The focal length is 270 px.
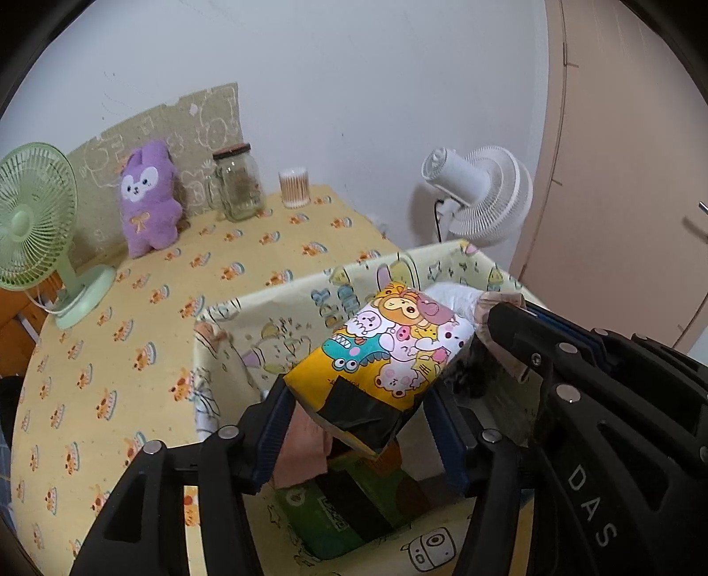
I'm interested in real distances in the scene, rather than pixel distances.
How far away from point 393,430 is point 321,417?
2.7 centimetres

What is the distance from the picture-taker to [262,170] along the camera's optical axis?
527 mm

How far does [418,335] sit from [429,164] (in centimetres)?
60.1

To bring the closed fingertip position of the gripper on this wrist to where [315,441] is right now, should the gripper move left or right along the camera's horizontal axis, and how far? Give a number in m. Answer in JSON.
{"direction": "left", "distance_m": 0.021}

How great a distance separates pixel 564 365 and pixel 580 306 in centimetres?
115.6

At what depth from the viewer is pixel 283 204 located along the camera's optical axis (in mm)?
506

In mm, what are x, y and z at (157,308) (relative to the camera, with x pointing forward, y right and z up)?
(296, -269, 2)

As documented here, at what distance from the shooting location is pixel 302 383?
10.6 centimetres

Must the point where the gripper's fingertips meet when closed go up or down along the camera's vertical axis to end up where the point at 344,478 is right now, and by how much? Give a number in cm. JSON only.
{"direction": "down", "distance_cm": 5.3}

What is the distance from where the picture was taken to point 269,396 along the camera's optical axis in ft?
0.320

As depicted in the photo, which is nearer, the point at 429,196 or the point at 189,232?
the point at 189,232

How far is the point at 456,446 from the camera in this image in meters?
0.070

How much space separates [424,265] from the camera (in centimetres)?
18.6

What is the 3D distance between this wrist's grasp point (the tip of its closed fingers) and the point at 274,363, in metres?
0.077

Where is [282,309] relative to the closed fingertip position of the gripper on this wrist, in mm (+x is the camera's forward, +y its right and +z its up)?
(28, -44, 35)

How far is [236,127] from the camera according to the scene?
17.21 inches

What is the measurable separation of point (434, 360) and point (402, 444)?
5.6 centimetres

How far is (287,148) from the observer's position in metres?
0.520

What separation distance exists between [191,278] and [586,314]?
1274 mm

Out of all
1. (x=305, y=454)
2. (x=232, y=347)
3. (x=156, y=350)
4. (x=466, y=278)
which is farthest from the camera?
(x=156, y=350)

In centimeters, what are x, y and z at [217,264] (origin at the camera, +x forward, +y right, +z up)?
(36.1, -20.7, 6.7)

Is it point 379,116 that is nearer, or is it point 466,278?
point 466,278

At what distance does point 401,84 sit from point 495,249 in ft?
2.645

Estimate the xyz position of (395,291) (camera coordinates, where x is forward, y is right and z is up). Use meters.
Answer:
(0.133, 0.019, 0.009)

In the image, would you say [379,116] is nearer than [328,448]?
No

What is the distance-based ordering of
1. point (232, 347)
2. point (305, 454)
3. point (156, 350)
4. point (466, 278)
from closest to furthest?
point (305, 454)
point (232, 347)
point (466, 278)
point (156, 350)

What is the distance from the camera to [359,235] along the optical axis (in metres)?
0.400
